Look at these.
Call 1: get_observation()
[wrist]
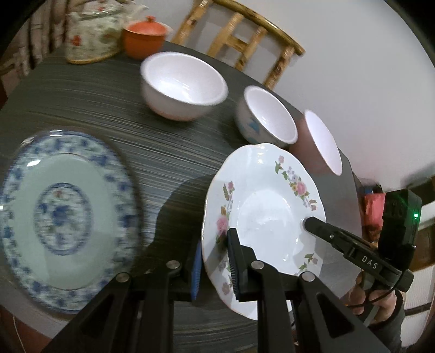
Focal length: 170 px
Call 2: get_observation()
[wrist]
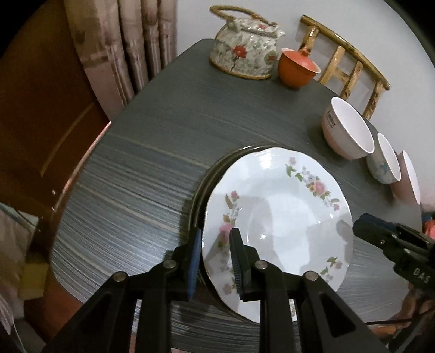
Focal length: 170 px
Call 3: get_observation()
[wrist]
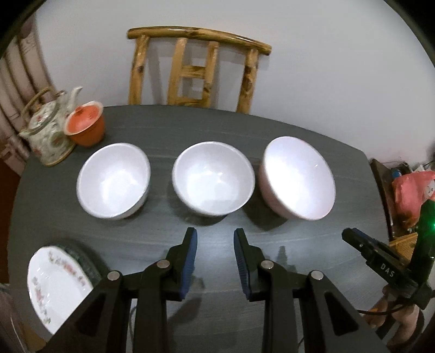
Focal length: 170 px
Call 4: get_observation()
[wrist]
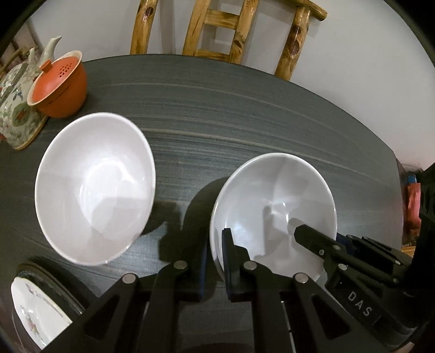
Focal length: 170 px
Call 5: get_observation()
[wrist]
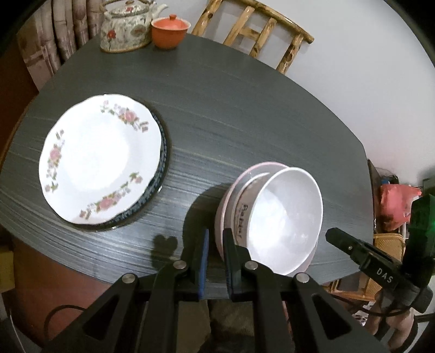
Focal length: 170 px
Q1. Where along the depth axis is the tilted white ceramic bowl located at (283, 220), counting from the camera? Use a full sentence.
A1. The tilted white ceramic bowl located at (283, 220) is at a depth of 16cm.

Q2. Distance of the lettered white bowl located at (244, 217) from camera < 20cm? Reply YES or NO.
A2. YES.

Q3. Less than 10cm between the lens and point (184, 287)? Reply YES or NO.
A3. YES.

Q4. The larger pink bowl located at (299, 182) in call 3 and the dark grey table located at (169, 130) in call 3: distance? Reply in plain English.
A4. Straight-line distance, the larger pink bowl located at (299, 182) in call 3 to the dark grey table located at (169, 130) in call 3: 28cm.

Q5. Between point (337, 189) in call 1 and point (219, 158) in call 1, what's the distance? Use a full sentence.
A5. distance from point (337, 189) in call 1 to point (219, 158) in call 1 is roughly 44cm

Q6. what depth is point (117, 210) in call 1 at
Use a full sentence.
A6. Relative to the camera, point (117, 210) in call 1 sits at a depth of 14cm.

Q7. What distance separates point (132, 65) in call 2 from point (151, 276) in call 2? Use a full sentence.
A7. From point (132, 65) in call 2 to point (151, 276) in call 2 it is 69cm.

